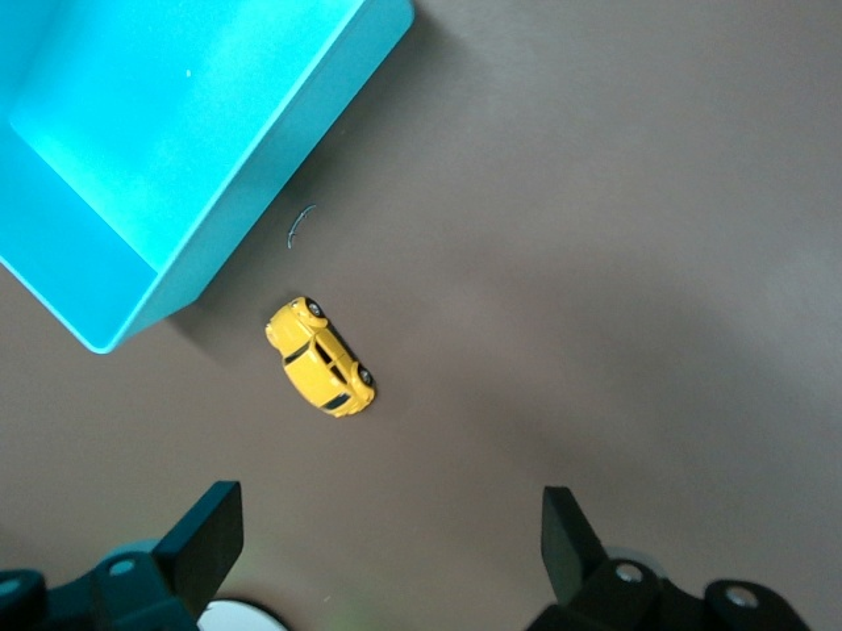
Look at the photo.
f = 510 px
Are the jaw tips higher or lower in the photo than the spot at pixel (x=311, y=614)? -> higher
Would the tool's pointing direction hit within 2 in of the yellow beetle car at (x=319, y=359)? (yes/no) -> no
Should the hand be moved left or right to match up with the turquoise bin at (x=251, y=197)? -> left
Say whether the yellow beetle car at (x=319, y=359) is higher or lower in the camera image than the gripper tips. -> higher
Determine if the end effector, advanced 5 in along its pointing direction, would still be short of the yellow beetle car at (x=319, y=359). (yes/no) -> yes
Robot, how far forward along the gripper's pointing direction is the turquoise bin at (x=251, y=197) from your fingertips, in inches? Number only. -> 8.0
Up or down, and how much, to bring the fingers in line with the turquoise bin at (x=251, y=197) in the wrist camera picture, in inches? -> up: 5.2
